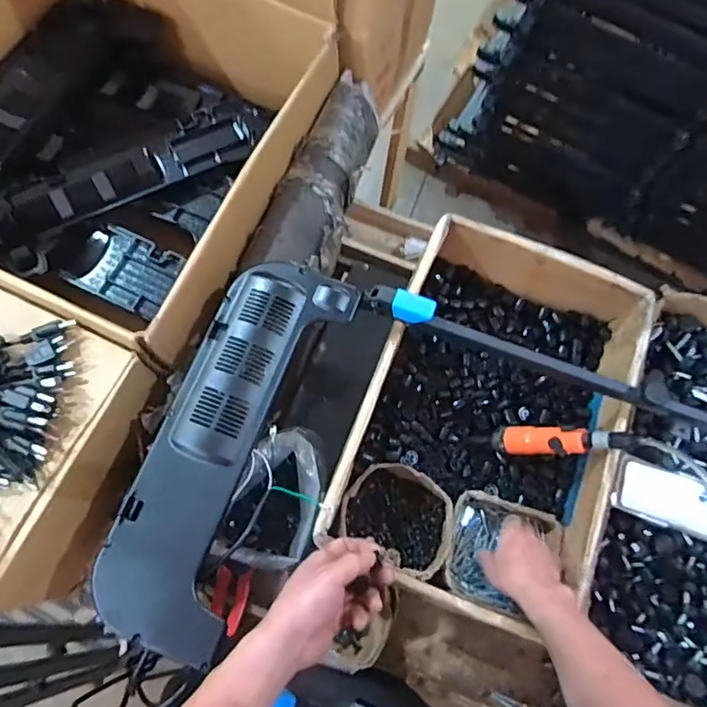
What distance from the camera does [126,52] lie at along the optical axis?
3.061 ft

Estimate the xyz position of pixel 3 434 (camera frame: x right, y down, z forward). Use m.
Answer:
(-0.411, 0.095, 0.624)

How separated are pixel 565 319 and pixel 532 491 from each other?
0.961ft

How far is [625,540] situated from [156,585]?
0.650 metres

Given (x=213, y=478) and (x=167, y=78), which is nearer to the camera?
(x=213, y=478)

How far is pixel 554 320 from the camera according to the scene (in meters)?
0.900

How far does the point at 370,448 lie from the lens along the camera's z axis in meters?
0.826

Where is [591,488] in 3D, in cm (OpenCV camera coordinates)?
(32.6, 18.5, 72.9)

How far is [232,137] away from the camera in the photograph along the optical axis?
916 millimetres

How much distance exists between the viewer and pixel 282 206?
0.789 meters

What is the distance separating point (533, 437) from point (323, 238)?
16.58 inches

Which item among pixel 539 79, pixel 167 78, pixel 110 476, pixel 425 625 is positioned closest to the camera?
pixel 110 476

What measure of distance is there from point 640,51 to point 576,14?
20.8 cm

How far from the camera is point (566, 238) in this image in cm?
175.3

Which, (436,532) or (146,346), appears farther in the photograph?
(436,532)

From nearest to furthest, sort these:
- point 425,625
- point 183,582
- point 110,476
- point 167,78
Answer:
1. point 183,582
2. point 110,476
3. point 425,625
4. point 167,78

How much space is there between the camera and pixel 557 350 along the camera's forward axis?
882mm

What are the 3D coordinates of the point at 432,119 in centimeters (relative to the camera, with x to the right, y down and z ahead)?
(25.4, -75.5, 171.8)

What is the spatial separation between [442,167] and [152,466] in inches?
56.68

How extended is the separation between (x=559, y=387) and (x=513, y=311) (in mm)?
147

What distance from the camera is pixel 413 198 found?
181.7 cm

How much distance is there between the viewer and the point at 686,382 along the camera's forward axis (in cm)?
85.7

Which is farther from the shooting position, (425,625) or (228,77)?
(228,77)
